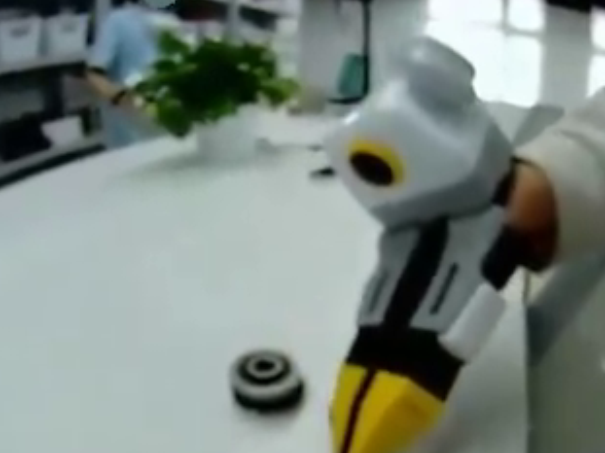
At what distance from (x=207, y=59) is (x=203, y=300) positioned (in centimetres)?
64.9

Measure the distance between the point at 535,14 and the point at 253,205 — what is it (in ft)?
16.28

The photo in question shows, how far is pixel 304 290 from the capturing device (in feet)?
1.16

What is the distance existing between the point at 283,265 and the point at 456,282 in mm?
248

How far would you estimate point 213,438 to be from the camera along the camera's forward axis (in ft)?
0.65

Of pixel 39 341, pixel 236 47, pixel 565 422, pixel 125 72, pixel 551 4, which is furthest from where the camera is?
pixel 551 4

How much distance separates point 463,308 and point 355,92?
2.10 metres

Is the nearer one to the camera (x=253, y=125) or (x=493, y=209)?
(x=493, y=209)

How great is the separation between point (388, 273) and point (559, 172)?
110 millimetres

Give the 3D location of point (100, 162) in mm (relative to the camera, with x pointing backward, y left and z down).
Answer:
(-1078, 568, -207)

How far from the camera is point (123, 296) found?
0.34m

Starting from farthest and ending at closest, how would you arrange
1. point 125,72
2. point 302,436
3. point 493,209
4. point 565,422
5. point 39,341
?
point 125,72, point 39,341, point 565,422, point 302,436, point 493,209

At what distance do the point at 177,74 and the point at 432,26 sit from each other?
448.5 cm

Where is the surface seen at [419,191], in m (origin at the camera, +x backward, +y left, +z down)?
(-0.186, -0.053, -0.017)

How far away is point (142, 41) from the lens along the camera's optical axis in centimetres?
165.5

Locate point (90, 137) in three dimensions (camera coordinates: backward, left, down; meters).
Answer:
(-2.393, 1.341, -0.637)

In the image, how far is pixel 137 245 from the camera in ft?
1.50

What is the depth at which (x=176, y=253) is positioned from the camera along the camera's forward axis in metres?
0.43

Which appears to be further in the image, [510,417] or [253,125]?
[253,125]

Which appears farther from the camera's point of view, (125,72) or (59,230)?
(125,72)

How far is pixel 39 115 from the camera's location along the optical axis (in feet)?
7.54

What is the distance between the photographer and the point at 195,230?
50.0 centimetres

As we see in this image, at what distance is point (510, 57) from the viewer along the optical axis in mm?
4084
